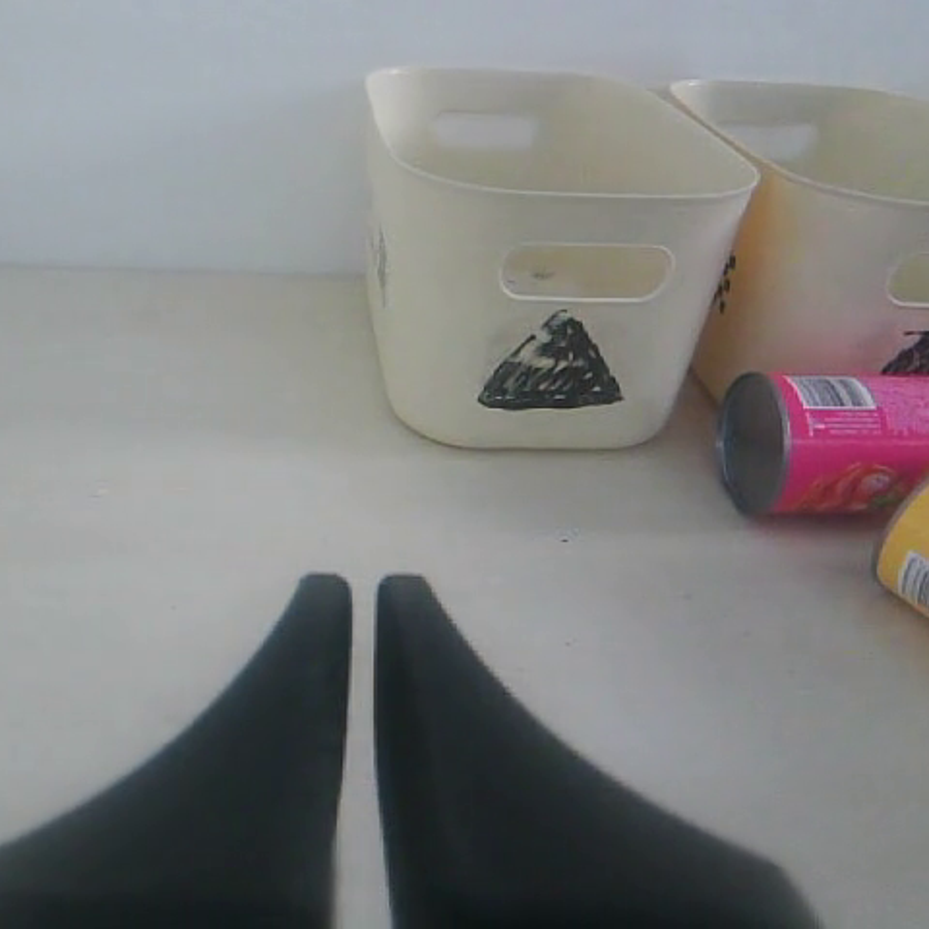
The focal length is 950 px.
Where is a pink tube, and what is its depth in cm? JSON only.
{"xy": [862, 442], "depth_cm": 42.5}
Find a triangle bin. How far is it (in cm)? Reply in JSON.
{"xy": [556, 271], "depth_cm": 57.0}
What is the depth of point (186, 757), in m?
0.073
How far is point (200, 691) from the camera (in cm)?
35.0
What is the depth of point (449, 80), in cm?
60.3
